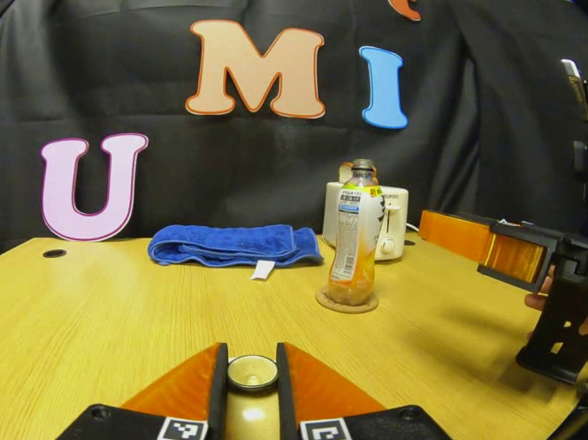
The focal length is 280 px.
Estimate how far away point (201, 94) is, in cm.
58.2
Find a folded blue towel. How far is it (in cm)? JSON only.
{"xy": [233, 245], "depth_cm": 52.4}
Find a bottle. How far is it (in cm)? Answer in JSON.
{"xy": [355, 242], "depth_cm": 31.1}
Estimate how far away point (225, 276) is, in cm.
43.7
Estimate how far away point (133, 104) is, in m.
0.570
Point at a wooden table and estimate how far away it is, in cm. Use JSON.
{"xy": [43, 318], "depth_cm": 25.0}
